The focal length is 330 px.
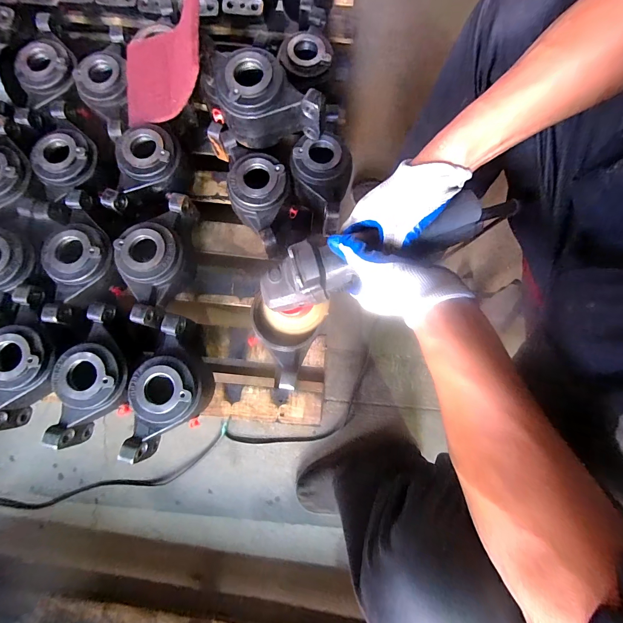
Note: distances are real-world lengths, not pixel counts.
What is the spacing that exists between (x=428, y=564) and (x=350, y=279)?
26.5 centimetres

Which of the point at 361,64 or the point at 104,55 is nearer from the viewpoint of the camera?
the point at 104,55

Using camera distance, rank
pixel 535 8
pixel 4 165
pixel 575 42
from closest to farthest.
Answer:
1. pixel 575 42
2. pixel 535 8
3. pixel 4 165

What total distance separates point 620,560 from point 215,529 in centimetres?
66.1

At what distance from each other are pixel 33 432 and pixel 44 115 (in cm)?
62.5

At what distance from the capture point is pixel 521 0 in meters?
0.323

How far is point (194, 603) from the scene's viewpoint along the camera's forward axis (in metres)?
0.614

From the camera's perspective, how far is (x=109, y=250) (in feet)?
1.809

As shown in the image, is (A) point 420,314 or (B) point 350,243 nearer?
(A) point 420,314

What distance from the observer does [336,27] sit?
73.5 centimetres

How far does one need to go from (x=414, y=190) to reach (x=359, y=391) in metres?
0.469

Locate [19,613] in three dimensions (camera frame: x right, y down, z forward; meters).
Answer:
(-0.548, 0.567, 0.615)

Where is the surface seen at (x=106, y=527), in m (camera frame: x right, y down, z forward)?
(-0.405, 0.427, 0.646)

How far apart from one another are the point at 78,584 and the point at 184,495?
249 millimetres

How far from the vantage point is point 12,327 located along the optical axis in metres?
0.511

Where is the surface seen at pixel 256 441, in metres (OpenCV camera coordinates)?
(-0.113, 0.267, 0.674)

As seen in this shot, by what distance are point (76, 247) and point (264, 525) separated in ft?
1.992

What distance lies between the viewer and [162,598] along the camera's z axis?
62.1cm

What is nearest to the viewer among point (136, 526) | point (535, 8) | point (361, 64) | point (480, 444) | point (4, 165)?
point (480, 444)

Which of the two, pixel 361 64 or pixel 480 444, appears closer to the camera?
pixel 480 444

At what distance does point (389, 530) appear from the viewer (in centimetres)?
25.2

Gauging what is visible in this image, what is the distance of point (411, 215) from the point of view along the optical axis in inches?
13.05

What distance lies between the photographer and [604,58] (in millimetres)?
277
